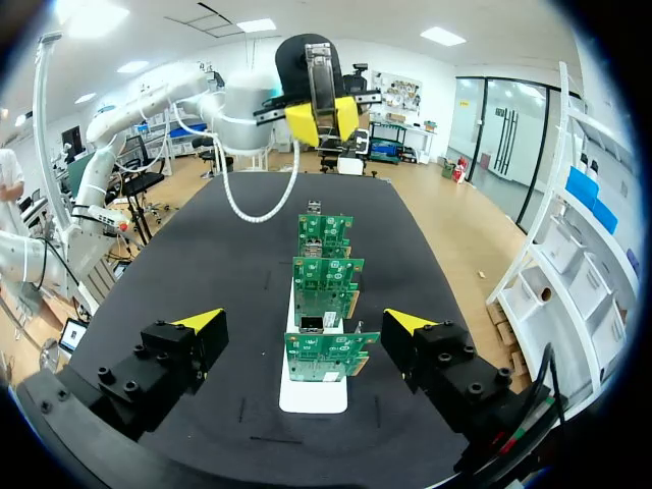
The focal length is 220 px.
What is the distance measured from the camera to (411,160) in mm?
3810

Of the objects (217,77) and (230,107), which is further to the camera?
(217,77)

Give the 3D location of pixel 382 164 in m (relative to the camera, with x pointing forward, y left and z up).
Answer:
(3.589, -1.258, 1.315)

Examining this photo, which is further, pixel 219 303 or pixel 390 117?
pixel 390 117

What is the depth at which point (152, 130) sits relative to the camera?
10.601 ft

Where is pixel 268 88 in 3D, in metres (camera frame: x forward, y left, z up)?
(0.292, 0.074, 0.250)

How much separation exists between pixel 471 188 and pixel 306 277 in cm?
414.6

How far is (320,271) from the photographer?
0.663ft

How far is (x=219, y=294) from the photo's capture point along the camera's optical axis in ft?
1.073

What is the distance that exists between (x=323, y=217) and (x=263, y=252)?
209mm

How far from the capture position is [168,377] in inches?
1.77

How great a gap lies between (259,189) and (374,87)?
4.022 metres

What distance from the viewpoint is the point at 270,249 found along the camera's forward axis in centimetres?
43.2

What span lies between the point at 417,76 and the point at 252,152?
4.603m

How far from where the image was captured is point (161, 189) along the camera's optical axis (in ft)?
8.634

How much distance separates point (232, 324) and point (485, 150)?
478.6 cm

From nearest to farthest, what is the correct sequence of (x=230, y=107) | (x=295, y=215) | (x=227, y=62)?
(x=230, y=107)
(x=295, y=215)
(x=227, y=62)

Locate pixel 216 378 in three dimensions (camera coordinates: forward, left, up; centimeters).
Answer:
(21.1, 12.3, -18.0)

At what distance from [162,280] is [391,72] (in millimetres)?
4631

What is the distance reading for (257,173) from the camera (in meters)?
0.782

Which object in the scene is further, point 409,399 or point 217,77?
point 217,77

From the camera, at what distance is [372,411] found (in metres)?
0.186

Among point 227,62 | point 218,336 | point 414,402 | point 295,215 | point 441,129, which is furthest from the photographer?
point 441,129
